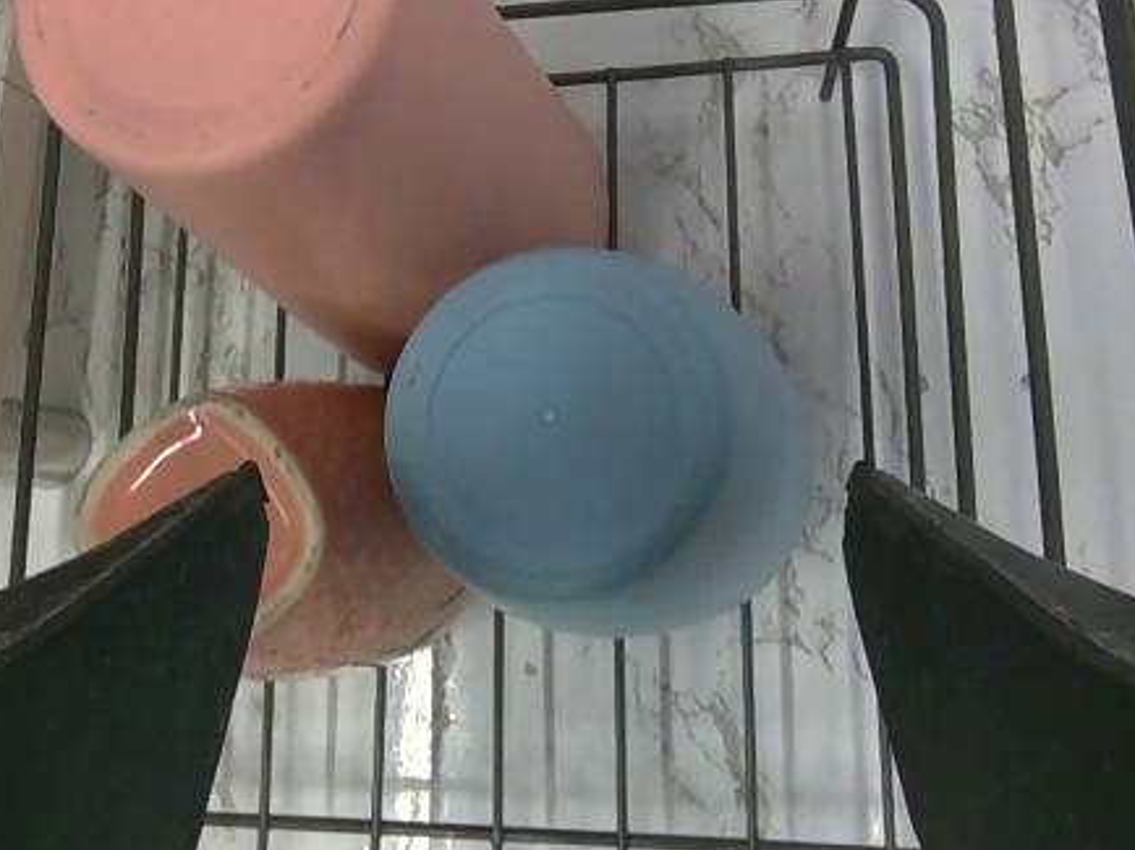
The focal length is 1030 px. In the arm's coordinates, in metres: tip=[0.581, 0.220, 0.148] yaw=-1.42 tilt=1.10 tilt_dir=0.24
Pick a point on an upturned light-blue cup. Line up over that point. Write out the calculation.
Upturned light-blue cup: at (584, 432)
Spot straight below the gripper: (551, 497)
Gap right in the image ~ 0.006 m
Gap up in the image ~ 0.008 m
Image right, in the arm's axes = (cos(yaw), sin(yaw)) = (cos(-1.42), sin(-1.42)) = (0.150, -0.989)
Image up, in the arm's axes = (-sin(yaw), cos(yaw)) = (0.989, 0.150)
Move = gap right * image right + gap up * image up = 0.006 * (0.150, -0.989) + 0.008 * (0.989, 0.150) = (0.009, -0.005) m
Target = tip + move = (0.581, 0.220) + (0.009, -0.005) = (0.590, 0.215) m
Distance to move = sqrt(0.009**2 + (-0.005)**2) = 0.010 m
Lined up before the move (within 0.02 m)? 0.010 < 0.02, so yes
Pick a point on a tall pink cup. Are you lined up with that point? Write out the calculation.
Tall pink cup: at (283, 53)
Spot straight below the gripper: (551, 497)
Gap right in the image ~ -0.031 m
Gap up in the image ~ 0.059 m
Image right, in the arm's axes = (cos(yaw), sin(yaw)) = (cos(-1.42), sin(-1.42)) = (0.150, -0.989)
Image up, in the arm's axes = (-sin(yaw), cos(yaw)) = (0.989, 0.150)
Move = gap right * image right + gap up * image up = -0.031 * (0.150, -0.989) + 0.059 * (0.989, 0.150) = (0.054, 0.040) m
Target = tip + move = (0.581, 0.220) + (0.054, 0.040) = (0.635, 0.260) m
Distance to move = sqrt(0.054**2 + 0.040**2) = 0.067 m
Lined up (within 0.02 m)? 0.067 >= 0.02, so no
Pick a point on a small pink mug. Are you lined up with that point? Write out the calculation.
Small pink mug: at (367, 542)
Spot straight below the gripper: (551, 497)
Gap right in the image ~ -0.038 m
Gap up in the image ~ -0.004 m
Image right, in the arm's axes = (cos(yaw), sin(yaw)) = (cos(-1.42), sin(-1.42)) = (0.150, -0.989)
Image up, in the arm's axes = (-sin(yaw), cos(yaw)) = (0.989, 0.150)
Move = gap right * image right + gap up * image up = -0.038 * (0.150, -0.989) + (-0.004) * (0.989, 0.150) = (-0.010, 0.037) m
Target = tip + move = (0.581, 0.220) + (-0.010, 0.037) = (0.571, 0.257) m
Distance to move = sqrt((-0.010)**2 + 0.037**2) = 0.038 m
Lined up (within 0.02 m)? 0.038 >= 0.02, so no
